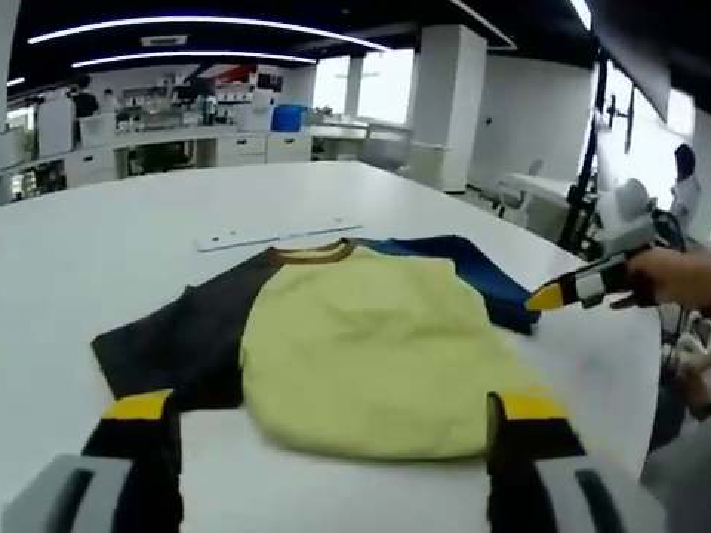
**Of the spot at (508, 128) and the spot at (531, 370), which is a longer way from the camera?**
My answer is the spot at (508, 128).

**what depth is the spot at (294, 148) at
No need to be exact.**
Roughly 2.4 m.

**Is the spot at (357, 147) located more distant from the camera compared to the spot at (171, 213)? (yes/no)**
Yes

